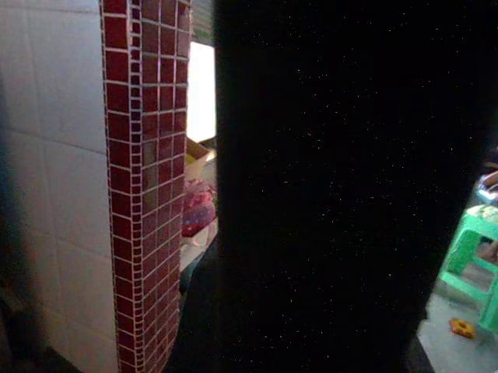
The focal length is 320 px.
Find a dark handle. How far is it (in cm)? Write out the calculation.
Pixel: (343, 187)
Edge pixels: (218, 170), (465, 205)
Span in the image = sqrt((465 - 218)^2 + (205 - 170)^2) = 249 px
Actual span: about 4.2 cm
Depth = focal length * actual span / span in the image = 320 * 4.2 / 249 = 5.4 cm
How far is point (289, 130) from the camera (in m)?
0.051
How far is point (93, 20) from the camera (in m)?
0.506
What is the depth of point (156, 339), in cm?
75.6
